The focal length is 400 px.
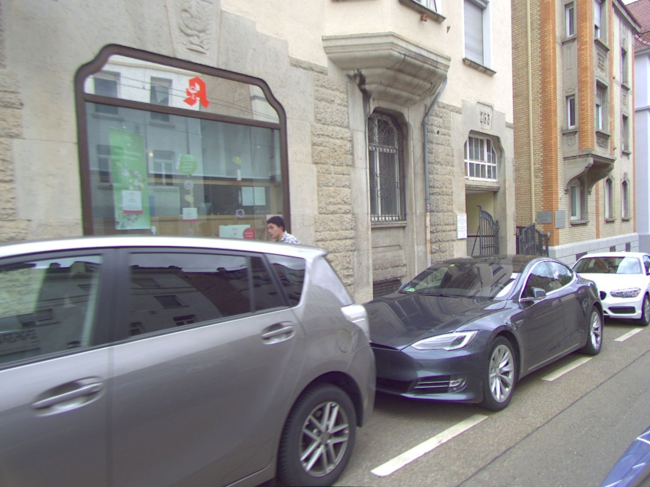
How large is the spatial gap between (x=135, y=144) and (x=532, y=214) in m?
13.7

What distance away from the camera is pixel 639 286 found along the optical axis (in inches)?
306

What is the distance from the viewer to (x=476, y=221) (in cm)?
1258

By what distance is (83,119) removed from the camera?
5.15m

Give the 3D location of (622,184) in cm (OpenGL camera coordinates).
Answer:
(1431, 273, -1929)

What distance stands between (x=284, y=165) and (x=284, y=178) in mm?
213

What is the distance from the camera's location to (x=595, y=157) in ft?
46.4

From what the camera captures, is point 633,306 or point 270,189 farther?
point 633,306

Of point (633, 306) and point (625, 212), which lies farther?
point (625, 212)

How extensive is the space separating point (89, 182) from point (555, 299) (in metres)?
5.92

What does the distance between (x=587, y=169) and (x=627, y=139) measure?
29.3 feet

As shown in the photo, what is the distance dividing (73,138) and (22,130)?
474 millimetres

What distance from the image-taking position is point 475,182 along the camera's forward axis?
10.9 meters

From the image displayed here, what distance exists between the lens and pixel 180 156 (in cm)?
580

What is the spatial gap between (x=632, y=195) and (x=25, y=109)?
24932mm

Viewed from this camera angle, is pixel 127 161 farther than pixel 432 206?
No

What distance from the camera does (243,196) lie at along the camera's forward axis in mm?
6570

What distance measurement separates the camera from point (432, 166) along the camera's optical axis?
9250 millimetres

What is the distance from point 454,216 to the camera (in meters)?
9.86

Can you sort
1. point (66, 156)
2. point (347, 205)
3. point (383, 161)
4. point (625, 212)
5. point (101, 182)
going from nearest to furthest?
point (66, 156) < point (101, 182) < point (347, 205) < point (383, 161) < point (625, 212)

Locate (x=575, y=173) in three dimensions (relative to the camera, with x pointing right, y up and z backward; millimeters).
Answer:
(9034, 2418, -14500)

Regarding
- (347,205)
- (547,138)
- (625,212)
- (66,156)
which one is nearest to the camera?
(66,156)

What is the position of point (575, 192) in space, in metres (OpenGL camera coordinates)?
(10.32, 2.04, -16.55)
